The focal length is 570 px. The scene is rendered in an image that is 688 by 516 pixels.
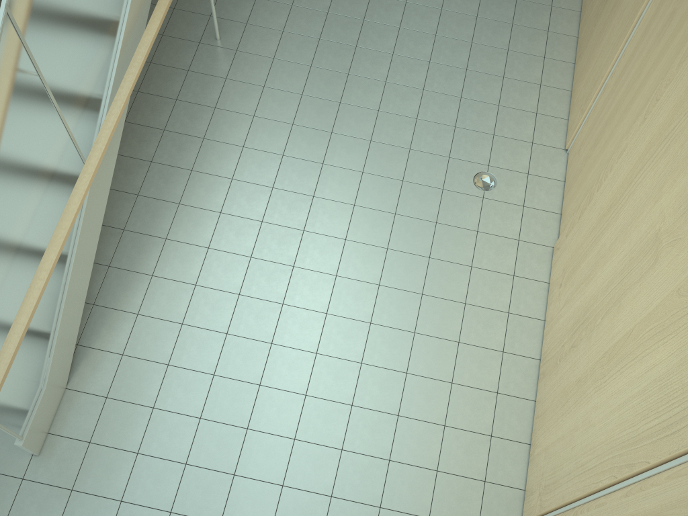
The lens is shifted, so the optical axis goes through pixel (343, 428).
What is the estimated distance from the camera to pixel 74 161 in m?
3.40

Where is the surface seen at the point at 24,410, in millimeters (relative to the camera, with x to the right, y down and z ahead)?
(-1929, -109, 3446)

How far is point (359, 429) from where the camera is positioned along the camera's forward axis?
3841 mm

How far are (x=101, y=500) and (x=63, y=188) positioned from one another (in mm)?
1886

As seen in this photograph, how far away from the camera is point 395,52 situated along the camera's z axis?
4.91 metres

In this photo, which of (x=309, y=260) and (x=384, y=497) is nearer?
(x=384, y=497)

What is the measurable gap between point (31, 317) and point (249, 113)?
267 cm

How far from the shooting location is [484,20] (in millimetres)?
5083

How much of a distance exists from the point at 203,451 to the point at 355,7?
4227mm

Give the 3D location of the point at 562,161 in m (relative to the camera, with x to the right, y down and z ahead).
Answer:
(1.77, -2.17, 4.63)

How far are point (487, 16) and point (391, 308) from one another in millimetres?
3113

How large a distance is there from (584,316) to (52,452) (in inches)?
135

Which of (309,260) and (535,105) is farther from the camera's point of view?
(535,105)

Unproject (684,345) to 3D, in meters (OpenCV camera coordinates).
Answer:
(1.33, -0.33, 2.23)

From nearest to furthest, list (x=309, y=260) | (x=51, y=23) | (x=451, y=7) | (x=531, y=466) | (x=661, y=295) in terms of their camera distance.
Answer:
(x=661, y=295), (x=51, y=23), (x=531, y=466), (x=309, y=260), (x=451, y=7)

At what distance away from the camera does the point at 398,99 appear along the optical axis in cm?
475

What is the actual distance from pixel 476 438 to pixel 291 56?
363cm

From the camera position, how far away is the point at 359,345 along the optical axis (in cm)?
403

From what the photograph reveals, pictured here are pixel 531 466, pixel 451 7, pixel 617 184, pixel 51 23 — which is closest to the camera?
pixel 51 23

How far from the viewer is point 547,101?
15.8ft

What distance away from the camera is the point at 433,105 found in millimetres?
4751

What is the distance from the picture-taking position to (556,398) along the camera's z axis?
355 cm
